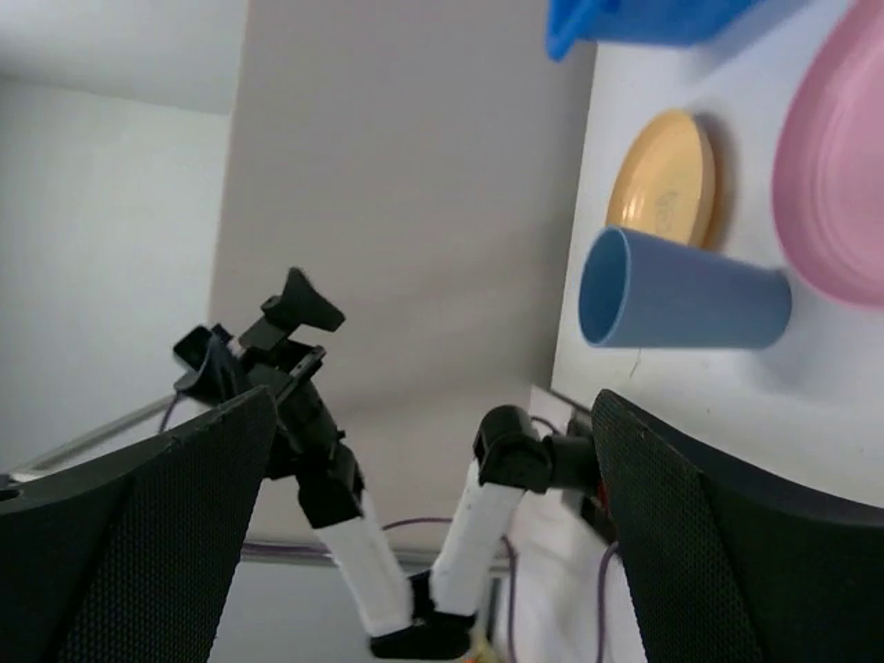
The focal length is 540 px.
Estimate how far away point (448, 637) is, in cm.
64.5
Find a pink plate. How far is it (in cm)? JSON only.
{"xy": [830, 152], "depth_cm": 34.5}
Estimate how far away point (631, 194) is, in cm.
62.3
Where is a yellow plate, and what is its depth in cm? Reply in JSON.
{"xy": [665, 187], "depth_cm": 55.9}
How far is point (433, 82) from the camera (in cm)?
87.4
